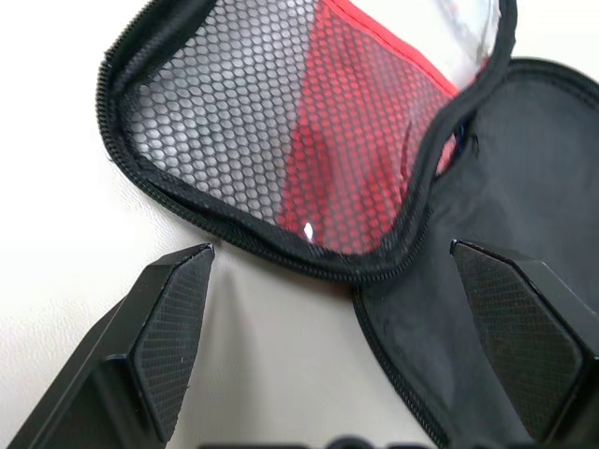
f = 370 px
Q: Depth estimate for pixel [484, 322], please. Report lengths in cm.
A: Estimated at 8.8 cm.
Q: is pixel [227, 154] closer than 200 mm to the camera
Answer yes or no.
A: Yes
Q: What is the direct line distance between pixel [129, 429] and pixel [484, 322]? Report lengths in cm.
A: I'd say 7.9 cm.
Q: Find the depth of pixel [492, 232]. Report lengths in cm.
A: The depth is 16.1 cm.
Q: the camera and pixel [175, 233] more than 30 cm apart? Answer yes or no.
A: No
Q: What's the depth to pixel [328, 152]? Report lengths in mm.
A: It's about 137 mm away.
